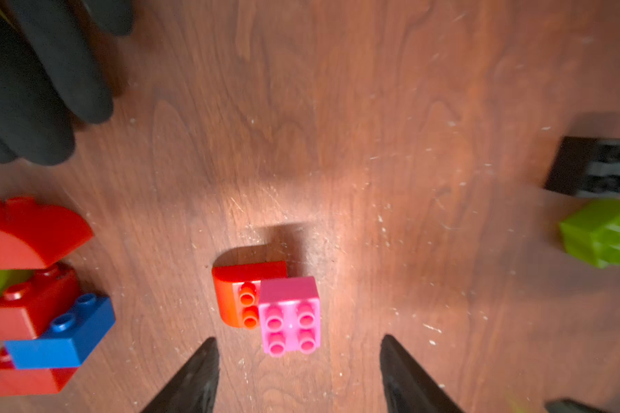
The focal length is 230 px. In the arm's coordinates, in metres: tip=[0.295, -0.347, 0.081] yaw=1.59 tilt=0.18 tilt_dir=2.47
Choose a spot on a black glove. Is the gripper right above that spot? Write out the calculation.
Black glove: pixel (29, 89)
Where the gripper would land: (295, 289)
Offset right in the image ≈ -0.110 m
Offset up in the image ≈ 0.093 m
Image right, in the arm's axes = (cos(yaw), sin(yaw)) = (cos(1.59), sin(1.59)) = (-0.019, 1.000)
Image up, in the arm's axes = (-sin(yaw), cos(yaw)) = (-1.000, -0.019)
Move = offset right × image right + offset up × image up = -0.110 × (-0.019, 1.000) + 0.093 × (-1.000, -0.019) = (-0.091, -0.112) m
Target = tip + move = (0.295, -0.347) + (-0.091, -0.112) = (0.204, -0.459) m
Length of the move = √((-0.091)² + (-0.112)²) = 0.144 m
Lined up (within 0.02 m)? 0.144 ≥ 0.02, so no
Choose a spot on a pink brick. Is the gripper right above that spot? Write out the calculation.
Pink brick: pixel (290, 314)
Where the gripper would land: (295, 289)
Offset right in the image ≈ -0.003 m
Offset up in the image ≈ -0.011 m
Image right, in the arm's axes = (cos(yaw), sin(yaw)) = (cos(1.59), sin(1.59)) = (-0.019, 1.000)
Image up, in the arm's axes = (-sin(yaw), cos(yaw)) = (-1.000, -0.019)
Move = offset right × image right + offset up × image up = -0.003 × (-0.019, 1.000) + (-0.011) × (-1.000, -0.019) = (0.011, -0.003) m
Target = tip + move = (0.295, -0.347) + (0.011, -0.003) = (0.306, -0.350) m
Length of the move = √(0.011² + (-0.003)²) = 0.011 m
Lined up (within 0.02 m)? 0.011 < 0.02, so yes
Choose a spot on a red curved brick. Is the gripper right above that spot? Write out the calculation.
Red curved brick: pixel (230, 286)
Where the gripper would land: (295, 289)
Offset right in the image ≈ -0.037 m
Offset up in the image ≈ -0.006 m
Image right, in the arm's axes = (cos(yaw), sin(yaw)) = (cos(1.59), sin(1.59)) = (-0.019, 1.000)
Image up, in the arm's axes = (-sin(yaw), cos(yaw)) = (-1.000, -0.019)
Move = offset right × image right + offset up × image up = -0.037 × (-0.019, 1.000) + (-0.006) × (-1.000, -0.019) = (0.007, -0.037) m
Target = tip + move = (0.295, -0.347) + (0.007, -0.037) = (0.302, -0.384) m
Length of the move = √(0.007² + (-0.037)²) = 0.038 m
Lined up (within 0.02 m)? 0.038 ≥ 0.02, so no
